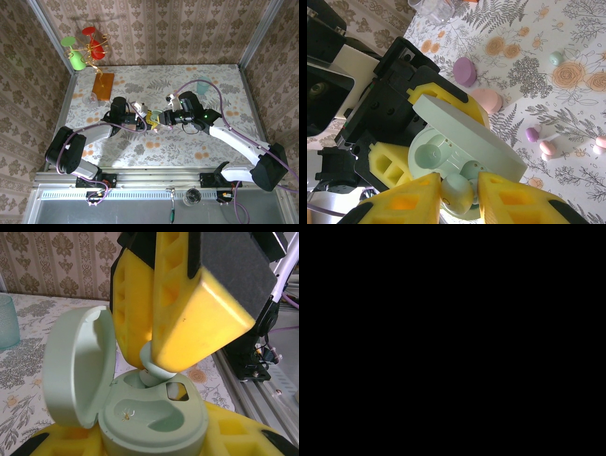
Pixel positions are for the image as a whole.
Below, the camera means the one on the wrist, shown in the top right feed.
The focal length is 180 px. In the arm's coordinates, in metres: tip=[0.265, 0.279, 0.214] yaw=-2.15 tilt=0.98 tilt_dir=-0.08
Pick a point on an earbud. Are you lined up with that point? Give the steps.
Earbud: pixel (456, 193)
Spot straight below the gripper: (460, 181)
Error right in the picture: about 0.005 m (measured in the arm's xy plane; from this camera angle, the point appears left of the landing spot)
Error up in the picture: about -0.005 m
Picture right, in the arm's axes = (cos(yaw), sin(yaw)) = (cos(-2.15), sin(-2.15)) = (-0.547, -0.837)
Picture up, in the arm's axes = (-sin(yaw), cos(yaw)) = (0.837, -0.547)
Move = error right * picture right + error up * picture up = 0.005 * (-0.547, -0.837) + (-0.005) * (0.837, -0.547) = (-0.007, -0.001) m
New position = tip + move = (0.265, 0.279) + (-0.007, -0.001) = (0.258, 0.278) m
Length of the move = sqrt((-0.007)^2 + (-0.001)^2) = 0.007 m
Lined up (within 0.02 m)? 0.007 < 0.02, so yes
